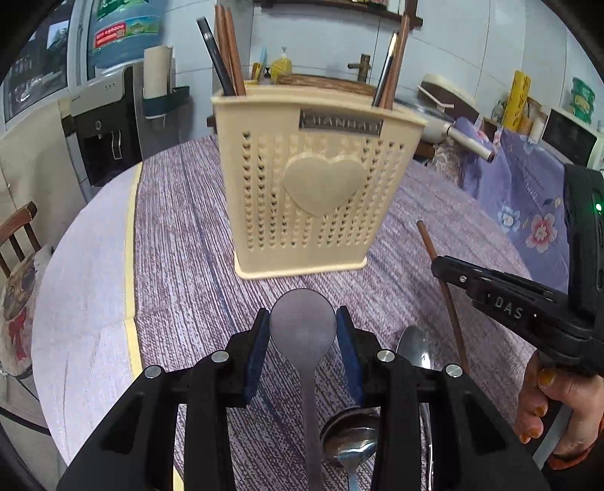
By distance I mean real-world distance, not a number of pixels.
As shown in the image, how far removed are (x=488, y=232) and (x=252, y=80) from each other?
1036 mm

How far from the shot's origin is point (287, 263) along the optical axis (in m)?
0.20

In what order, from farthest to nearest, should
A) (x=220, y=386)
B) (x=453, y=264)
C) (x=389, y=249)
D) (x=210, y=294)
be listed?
(x=389, y=249), (x=210, y=294), (x=453, y=264), (x=220, y=386)

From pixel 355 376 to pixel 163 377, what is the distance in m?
0.07

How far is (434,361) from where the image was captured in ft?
0.54

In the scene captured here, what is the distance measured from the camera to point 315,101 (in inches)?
4.12

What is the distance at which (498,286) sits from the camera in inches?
3.46

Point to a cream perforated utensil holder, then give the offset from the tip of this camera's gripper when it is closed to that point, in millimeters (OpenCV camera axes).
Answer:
(313, 196), offset (8, -73, 23)

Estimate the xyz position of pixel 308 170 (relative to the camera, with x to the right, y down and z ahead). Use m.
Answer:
(0.004, -0.051, 0.137)

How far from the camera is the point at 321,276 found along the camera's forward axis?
0.22m

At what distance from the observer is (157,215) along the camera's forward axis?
0.26 m

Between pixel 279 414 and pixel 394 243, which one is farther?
pixel 394 243

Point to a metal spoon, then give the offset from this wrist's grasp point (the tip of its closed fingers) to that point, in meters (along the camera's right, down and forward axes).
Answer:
(304, 329), offset (0.001, 0.004, -0.016)

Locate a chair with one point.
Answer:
(17, 220)

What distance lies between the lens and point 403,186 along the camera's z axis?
0.38m

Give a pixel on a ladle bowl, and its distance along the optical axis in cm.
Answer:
(351,442), 10.4 cm

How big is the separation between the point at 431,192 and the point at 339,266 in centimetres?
29.5

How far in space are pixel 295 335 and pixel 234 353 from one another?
3.9 cm

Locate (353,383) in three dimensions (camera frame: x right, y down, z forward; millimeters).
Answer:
(19, 47, 74)

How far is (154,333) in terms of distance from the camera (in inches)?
6.11

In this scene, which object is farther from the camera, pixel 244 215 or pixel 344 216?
pixel 344 216

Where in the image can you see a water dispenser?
(102,128)
